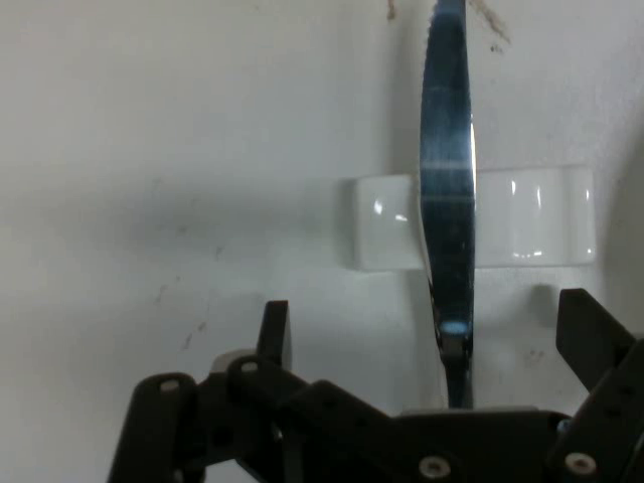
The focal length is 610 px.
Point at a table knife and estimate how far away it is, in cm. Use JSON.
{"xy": [448, 200], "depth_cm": 18.8}
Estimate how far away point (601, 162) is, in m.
0.203
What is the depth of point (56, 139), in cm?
22.2
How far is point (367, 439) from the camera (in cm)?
10.0
